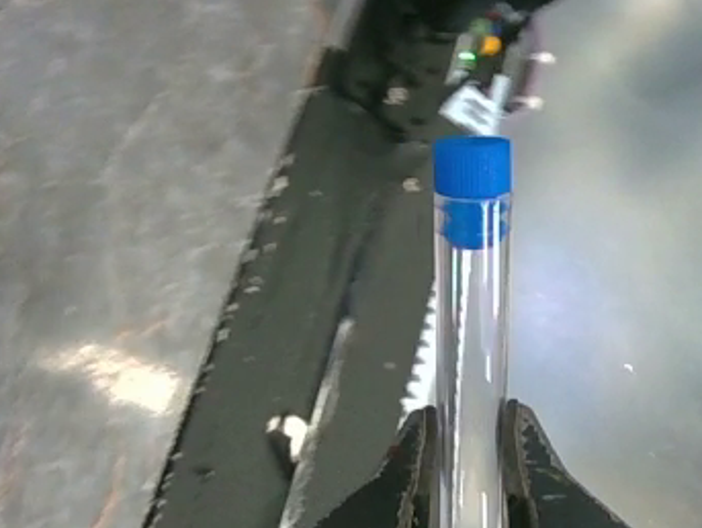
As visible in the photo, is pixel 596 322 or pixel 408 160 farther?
pixel 596 322

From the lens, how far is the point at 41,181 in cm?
37.7

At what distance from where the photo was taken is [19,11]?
0.389m

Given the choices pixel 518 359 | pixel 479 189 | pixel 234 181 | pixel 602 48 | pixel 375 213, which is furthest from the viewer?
pixel 602 48

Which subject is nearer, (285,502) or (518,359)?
(285,502)

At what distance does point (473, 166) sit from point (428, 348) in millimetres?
352

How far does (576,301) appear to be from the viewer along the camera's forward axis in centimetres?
55.0

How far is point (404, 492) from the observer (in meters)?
0.095

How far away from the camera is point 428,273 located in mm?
481

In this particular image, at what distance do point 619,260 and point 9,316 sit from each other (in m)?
0.413

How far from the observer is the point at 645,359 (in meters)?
0.579

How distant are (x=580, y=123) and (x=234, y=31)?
0.911ft

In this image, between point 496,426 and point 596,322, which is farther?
point 596,322

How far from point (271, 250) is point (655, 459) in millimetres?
333

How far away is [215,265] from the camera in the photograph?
0.411 meters

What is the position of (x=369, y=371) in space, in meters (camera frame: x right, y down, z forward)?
(0.011, 0.059, 0.443)

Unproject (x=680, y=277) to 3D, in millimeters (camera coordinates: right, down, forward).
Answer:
(270, 10, 628)

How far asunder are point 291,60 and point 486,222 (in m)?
0.360

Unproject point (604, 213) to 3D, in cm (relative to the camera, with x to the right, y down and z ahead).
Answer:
(19.2, -3.8, 59.0)

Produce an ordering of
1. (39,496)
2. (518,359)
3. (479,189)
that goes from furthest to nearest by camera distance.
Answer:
(518,359)
(39,496)
(479,189)

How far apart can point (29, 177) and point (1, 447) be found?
0.116 metres

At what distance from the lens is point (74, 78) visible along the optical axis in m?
0.395

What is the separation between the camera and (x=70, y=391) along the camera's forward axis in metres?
0.362
